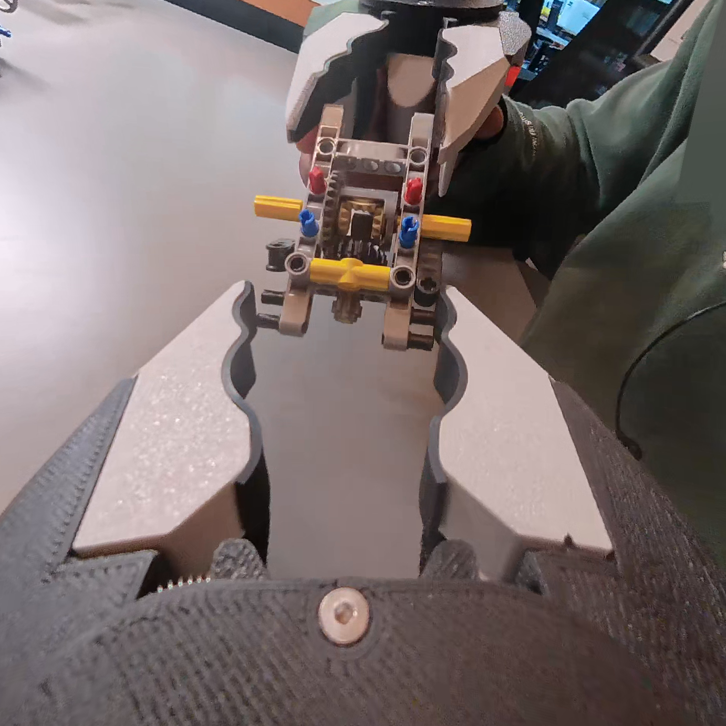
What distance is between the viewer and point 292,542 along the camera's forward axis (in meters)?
0.163

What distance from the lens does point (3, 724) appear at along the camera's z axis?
4.4 cm

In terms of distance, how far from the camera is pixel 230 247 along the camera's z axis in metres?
0.253

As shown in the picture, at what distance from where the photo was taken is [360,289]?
13.2 centimetres

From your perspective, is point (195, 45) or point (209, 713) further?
point (195, 45)

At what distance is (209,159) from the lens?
0.306m

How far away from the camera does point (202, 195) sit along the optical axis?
27.4 cm

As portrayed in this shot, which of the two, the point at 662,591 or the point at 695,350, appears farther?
the point at 695,350

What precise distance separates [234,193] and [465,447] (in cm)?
27.6

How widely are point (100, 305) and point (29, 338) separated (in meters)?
0.032

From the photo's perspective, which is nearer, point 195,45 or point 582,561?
point 582,561

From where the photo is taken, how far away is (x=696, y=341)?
0.197m

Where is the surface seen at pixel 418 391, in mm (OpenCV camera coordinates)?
(29, 14, 236)

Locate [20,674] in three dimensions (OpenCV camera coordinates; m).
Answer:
(-0.039, 0.035, 0.050)

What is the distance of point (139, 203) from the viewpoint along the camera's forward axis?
24.7cm

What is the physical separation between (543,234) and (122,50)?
0.435 metres
